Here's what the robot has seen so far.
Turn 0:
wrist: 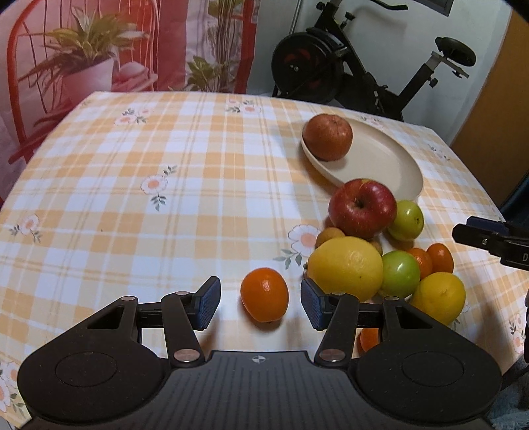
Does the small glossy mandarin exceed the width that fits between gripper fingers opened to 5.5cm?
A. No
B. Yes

A

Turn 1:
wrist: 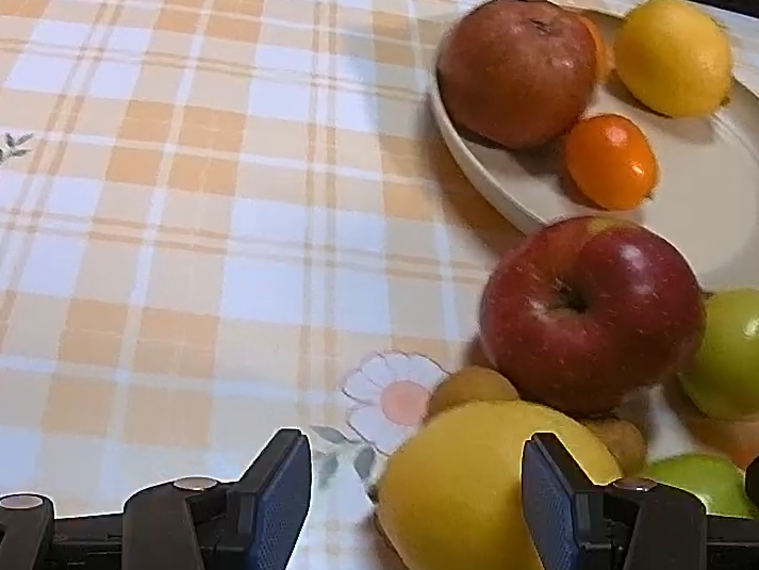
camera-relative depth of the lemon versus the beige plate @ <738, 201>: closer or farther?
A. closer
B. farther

A

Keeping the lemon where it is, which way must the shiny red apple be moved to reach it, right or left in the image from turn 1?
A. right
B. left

B

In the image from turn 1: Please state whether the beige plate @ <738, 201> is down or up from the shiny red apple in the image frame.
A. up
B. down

A

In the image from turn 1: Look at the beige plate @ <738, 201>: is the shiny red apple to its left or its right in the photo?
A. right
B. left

B

